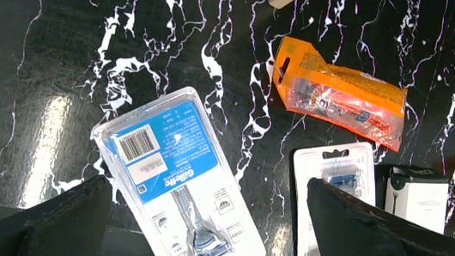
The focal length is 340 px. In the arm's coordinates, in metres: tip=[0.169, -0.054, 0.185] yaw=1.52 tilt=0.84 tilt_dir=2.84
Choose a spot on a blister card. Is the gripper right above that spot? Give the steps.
Blister card: pixel (160, 149)
Going straight down, the gripper lands at: (165, 153)
Offset right in the picture ≈ -0.004 m
Offset up in the picture ≈ 0.003 m
Picture right, in the arm's axes = (cos(yaw), sin(yaw)) = (cos(1.52), sin(1.52)) = (0.051, 0.999)
Picture up, in the arm's axes = (-sin(yaw), cos(yaw)) = (-0.999, 0.051)
Move = offset right × picture right + offset up × picture up = -0.004 × (0.051, 0.999) + 0.003 × (-0.999, 0.051) = (-0.003, -0.004) m
Target = tip + move = (0.169, -0.054) + (-0.003, -0.004) = (0.166, -0.058) m
Distance to move = √((-0.003)² + (-0.004)²) = 0.005 m
Lined up (within 0.02 m)? 0.005 < 0.02, so yes
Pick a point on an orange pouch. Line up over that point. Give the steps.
Orange pouch: pixel (339, 95)
Going straight down, the gripper lands at: (165, 153)
Offset right in the picture ≈ 0.176 m
Offset up in the picture ≈ 0.057 m
Picture right, in the arm's axes = (cos(yaw), sin(yaw)) = (cos(1.52), sin(1.52)) = (0.051, 0.999)
Picture up, in the arm's axes = (-sin(yaw), cos(yaw)) = (-0.999, 0.051)
Move = offset right × picture right + offset up × picture up = 0.176 × (0.051, 0.999) + 0.057 × (-0.999, 0.051) = (-0.048, 0.179) m
Target = tip + move = (0.169, -0.054) + (-0.048, 0.179) = (0.121, 0.125) m
Distance to move = √((-0.048)² + 0.179²) = 0.185 m
Lined up already (within 0.02 m)? 0.185 ≥ 0.02, so no
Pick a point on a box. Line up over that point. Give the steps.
Box: pixel (415, 191)
Going straight down, the gripper lands at: (165, 153)
Offset right in the picture ≈ 0.274 m
Offset up in the picture ≈ -0.044 m
Picture right, in the arm's axes = (cos(yaw), sin(yaw)) = (cos(1.52), sin(1.52)) = (0.051, 0.999)
Picture up, in the arm's axes = (-sin(yaw), cos(yaw)) = (-0.999, 0.051)
Move = offset right × picture right + offset up × picture up = 0.274 × (0.051, 0.999) + (-0.044) × (-0.999, 0.051) = (0.058, 0.271) m
Target = tip + move = (0.169, -0.054) + (0.058, 0.271) = (0.227, 0.217) m
Distance to move = √(0.058² + 0.271²) = 0.277 m
Lined up already (within 0.02 m)? 0.277 ≥ 0.02, so no
